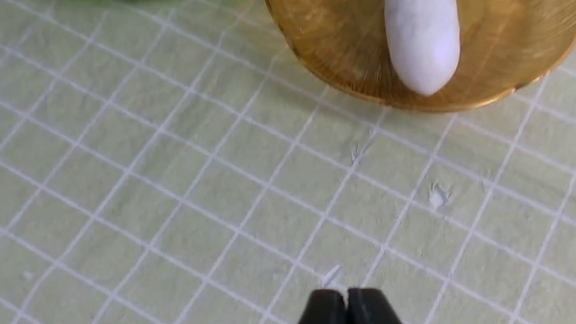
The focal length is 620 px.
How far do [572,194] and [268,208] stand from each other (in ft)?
0.72

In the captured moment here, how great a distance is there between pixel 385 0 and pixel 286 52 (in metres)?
0.09

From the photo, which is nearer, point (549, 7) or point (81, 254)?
point (81, 254)

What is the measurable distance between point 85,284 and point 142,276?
3.8 cm

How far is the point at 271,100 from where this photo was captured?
0.49 metres

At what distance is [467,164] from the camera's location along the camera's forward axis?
1.497ft

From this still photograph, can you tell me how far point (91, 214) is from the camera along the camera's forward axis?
46.0cm

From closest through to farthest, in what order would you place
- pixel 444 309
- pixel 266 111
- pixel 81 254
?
pixel 444 309 → pixel 81 254 → pixel 266 111

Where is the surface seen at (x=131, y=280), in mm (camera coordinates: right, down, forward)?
(-108, 82, 437)

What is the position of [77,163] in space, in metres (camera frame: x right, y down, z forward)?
(-0.157, 0.001, 0.479)

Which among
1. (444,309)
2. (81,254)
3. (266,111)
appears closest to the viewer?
(444,309)

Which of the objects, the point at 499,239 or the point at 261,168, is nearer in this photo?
the point at 499,239

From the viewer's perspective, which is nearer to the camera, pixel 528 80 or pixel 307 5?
pixel 528 80

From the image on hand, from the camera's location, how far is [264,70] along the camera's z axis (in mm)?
502

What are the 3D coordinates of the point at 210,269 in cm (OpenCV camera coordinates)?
(-5.4, 7.5, 43.6)

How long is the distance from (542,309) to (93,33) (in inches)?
16.00

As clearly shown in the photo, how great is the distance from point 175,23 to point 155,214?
16.9 cm

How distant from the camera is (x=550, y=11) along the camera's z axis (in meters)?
0.49

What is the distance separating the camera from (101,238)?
45.2 cm

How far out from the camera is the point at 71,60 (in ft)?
1.70

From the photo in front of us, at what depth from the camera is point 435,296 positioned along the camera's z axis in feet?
1.37

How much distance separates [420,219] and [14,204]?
29.4cm

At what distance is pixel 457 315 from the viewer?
16.16 inches
